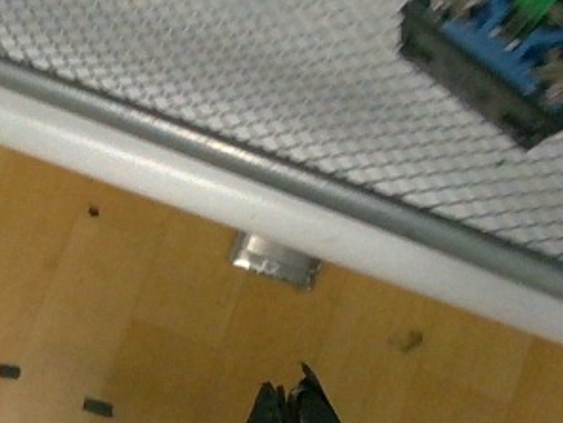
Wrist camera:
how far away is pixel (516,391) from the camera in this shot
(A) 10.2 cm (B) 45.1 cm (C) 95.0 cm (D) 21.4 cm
C
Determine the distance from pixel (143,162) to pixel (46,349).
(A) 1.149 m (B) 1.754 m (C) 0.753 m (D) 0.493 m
C
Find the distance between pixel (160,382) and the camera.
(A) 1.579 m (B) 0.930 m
B
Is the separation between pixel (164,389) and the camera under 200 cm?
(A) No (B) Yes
B
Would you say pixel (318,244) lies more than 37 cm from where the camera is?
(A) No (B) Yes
A
